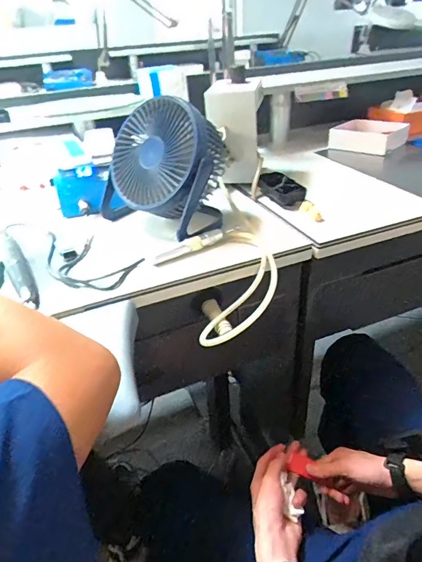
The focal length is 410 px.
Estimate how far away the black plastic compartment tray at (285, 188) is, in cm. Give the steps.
Endpoints: (260, 175), (302, 202)
Real size: about 8.8 cm
Size in the image = sqrt((302 - 260)^2 + (202 - 175)^2) = 50 px
Depth = focal length * real size / size in the image = 410 * 8.8 / 50 = 72.2 cm
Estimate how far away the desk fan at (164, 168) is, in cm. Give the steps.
Endpoints: (178, 97), (178, 241)
Real size: about 21.8 cm
Size in the image = 241 - 97 = 144 px
Depth = focal length * real size / size in the image = 410 * 21.8 / 144 = 62.1 cm
